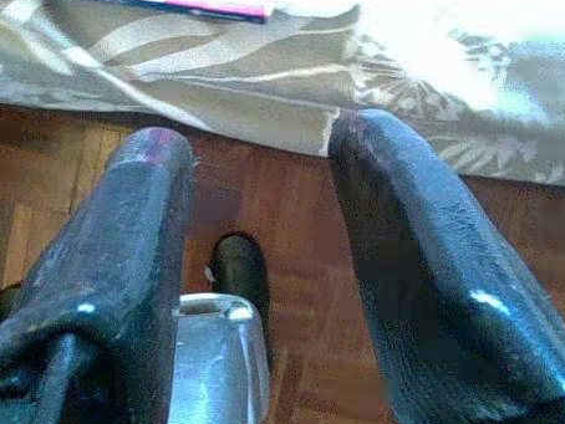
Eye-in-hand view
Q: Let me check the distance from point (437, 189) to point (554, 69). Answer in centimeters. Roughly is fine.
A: I get 24 cm.
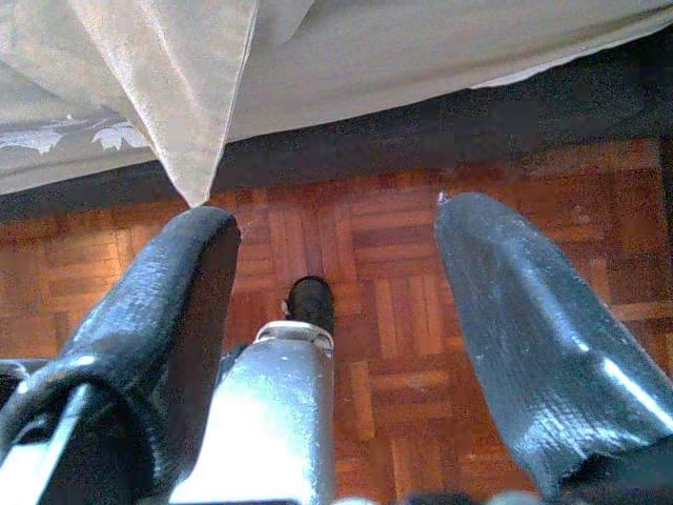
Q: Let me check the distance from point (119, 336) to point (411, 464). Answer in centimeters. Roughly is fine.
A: I get 72 cm.
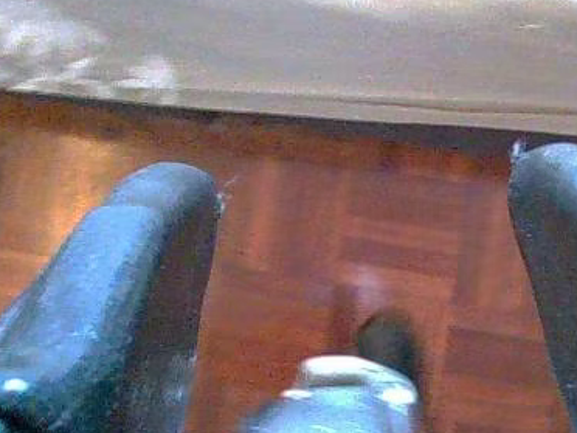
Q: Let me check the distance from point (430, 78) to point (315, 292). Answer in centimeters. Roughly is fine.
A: I get 37 cm.
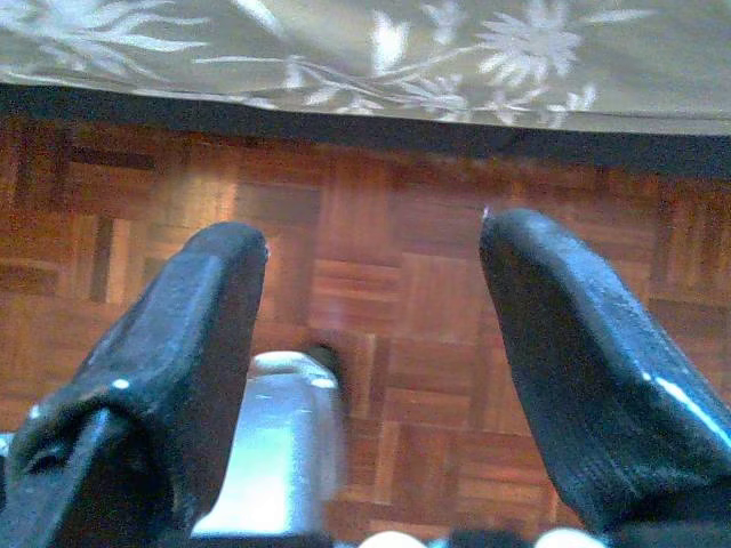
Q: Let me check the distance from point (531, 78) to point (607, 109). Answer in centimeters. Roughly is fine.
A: I get 10 cm.
